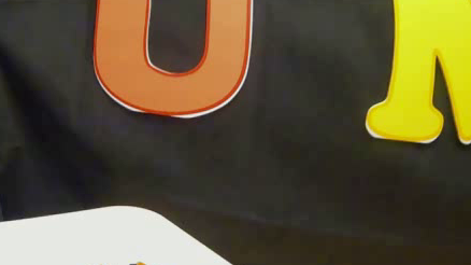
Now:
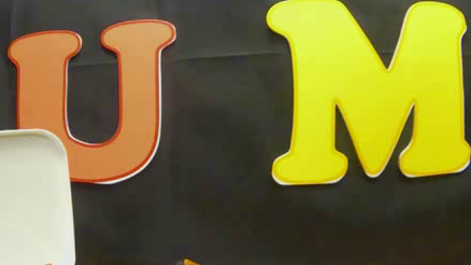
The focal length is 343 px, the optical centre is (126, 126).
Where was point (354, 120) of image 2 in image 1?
[453, 76]
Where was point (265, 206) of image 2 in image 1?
[353, 160]
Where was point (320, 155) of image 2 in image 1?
[417, 110]
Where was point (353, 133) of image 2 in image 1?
[451, 90]
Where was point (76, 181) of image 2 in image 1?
[152, 113]
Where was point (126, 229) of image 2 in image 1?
[202, 171]
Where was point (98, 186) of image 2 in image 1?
[175, 120]
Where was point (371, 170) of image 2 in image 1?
[464, 136]
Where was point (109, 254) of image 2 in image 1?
[176, 199]
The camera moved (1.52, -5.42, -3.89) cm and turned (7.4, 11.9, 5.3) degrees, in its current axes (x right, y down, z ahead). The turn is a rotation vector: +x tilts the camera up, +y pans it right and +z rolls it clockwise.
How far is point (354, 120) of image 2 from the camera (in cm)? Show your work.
Match in image 1: (453, 76)
Lens distortion: too large to triangulate
Depth ≈ 41.1 cm
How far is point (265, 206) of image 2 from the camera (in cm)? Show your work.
Match in image 1: (353, 160)
Lens distortion: too large to triangulate
Depth ≈ 46.7 cm
